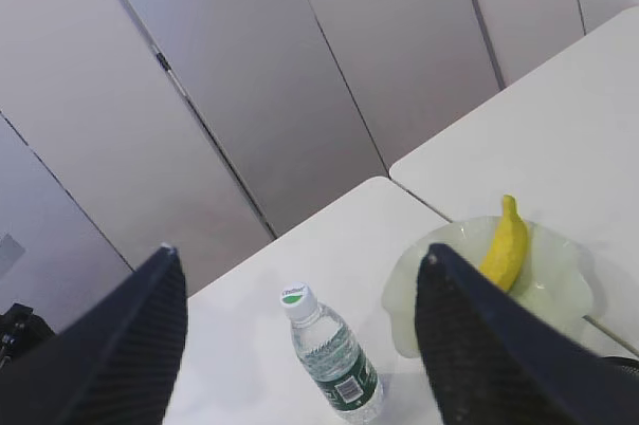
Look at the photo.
### how far forward must the claw go to be level with the bottle
Round it. Tell me briefly.
Roughly 0.29 meters.

### Tell me which way, left or right, the TCP should go for the bottle. Tell me briefly.
Right.

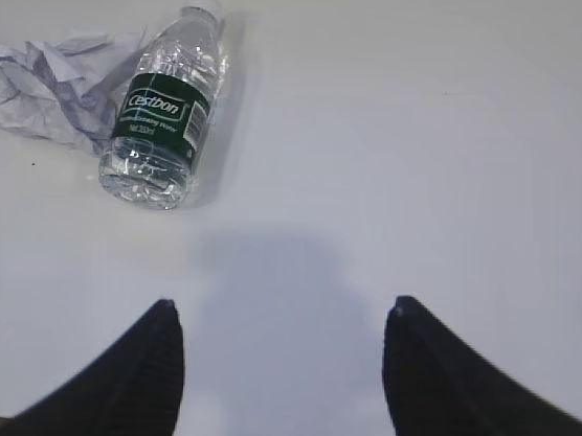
### how far forward must the claw go to be level with the paper near (46, 84)
Round it. Tell me briefly.
Roughly 0.25 meters.

### Tell me which way, left or right, the TCP should go for the bottle near (162, 106). Tell me briefly.
Left.

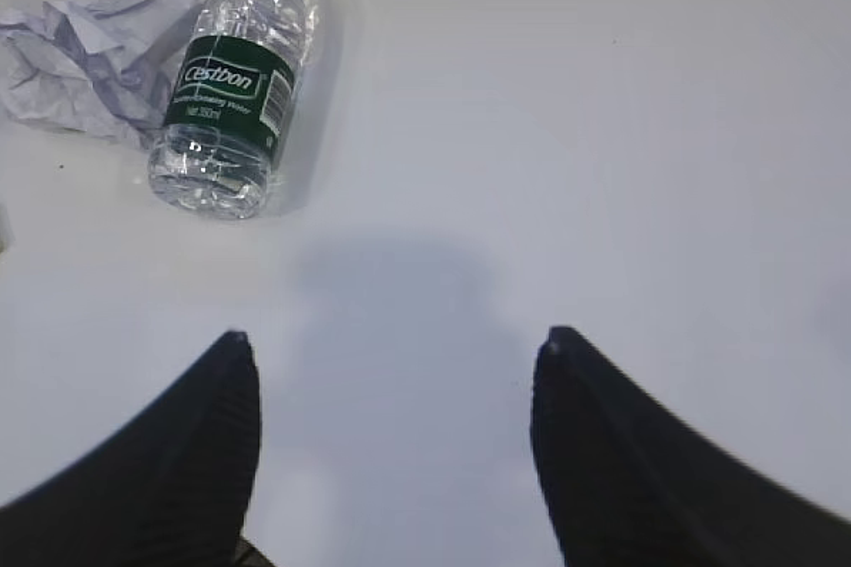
### how far forward must the claw go to be level with the bottle near (231, 87)
Round it. Tell me briefly.
Roughly 0.25 meters.

### Tell me which way, left or right, the TCP should go for the bottle near (231, 87). Tell me briefly.
Left.

